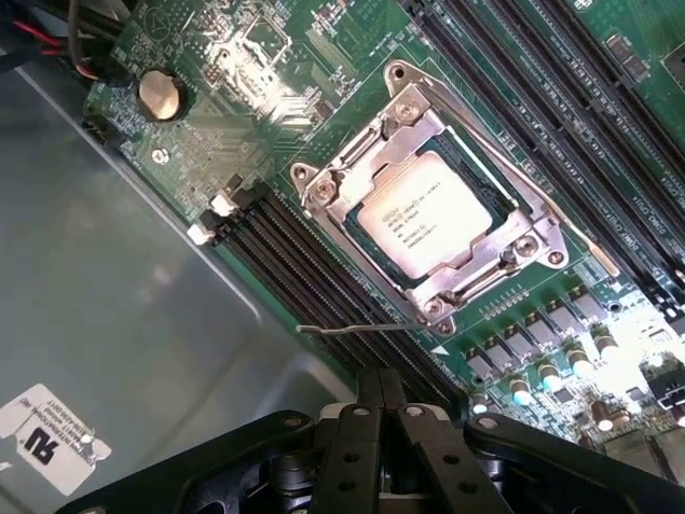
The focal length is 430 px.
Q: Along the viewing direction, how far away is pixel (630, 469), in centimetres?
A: 8.1 cm
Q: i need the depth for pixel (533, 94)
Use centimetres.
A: 14.5 cm
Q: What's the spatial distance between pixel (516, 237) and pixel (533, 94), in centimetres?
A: 5.1 cm
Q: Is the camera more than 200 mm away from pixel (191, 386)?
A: No
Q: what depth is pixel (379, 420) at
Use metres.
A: 0.104 m
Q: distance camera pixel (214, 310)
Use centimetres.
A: 19.1 cm
